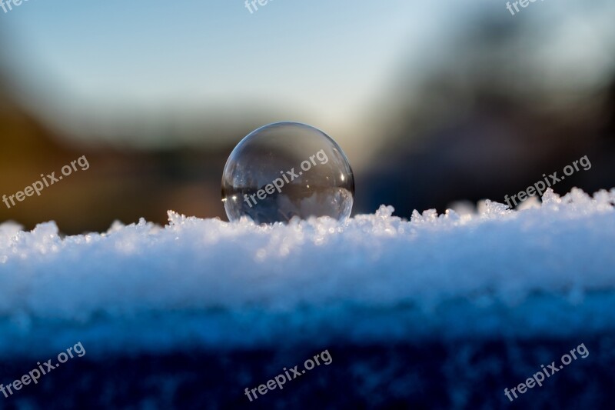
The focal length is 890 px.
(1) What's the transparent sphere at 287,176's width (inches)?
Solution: 1.6 in
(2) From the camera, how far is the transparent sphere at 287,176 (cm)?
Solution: 27.1 cm
